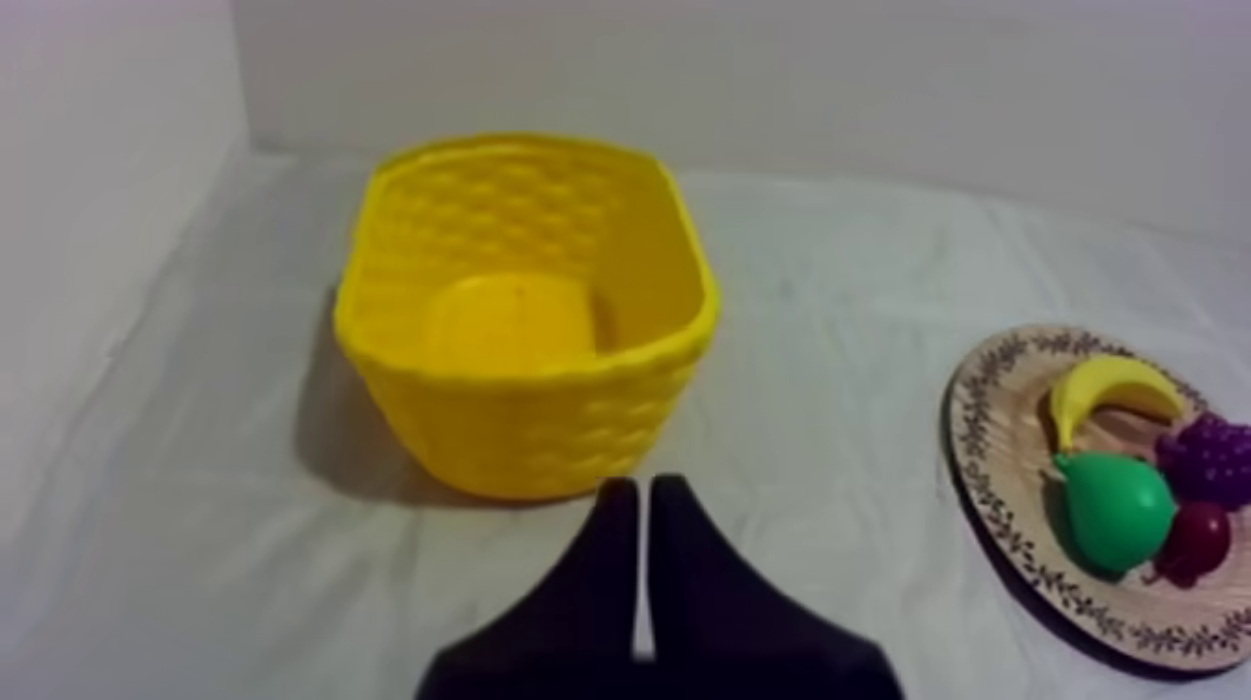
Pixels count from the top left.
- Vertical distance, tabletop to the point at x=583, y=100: 6.3 centimeters
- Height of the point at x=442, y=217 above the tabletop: 6.0 centimeters
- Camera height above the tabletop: 33.1 centimeters
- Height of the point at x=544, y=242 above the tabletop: 3.2 centimeters
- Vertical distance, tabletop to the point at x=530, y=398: 10.0 centimeters
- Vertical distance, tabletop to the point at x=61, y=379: 2.5 centimeters
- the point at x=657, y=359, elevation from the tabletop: 11.0 centimeters
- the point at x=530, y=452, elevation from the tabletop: 5.8 centimeters
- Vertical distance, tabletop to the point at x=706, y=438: 0.0 centimeters
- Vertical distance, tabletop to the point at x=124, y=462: 0.0 centimeters
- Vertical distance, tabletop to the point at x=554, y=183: 7.9 centimeters
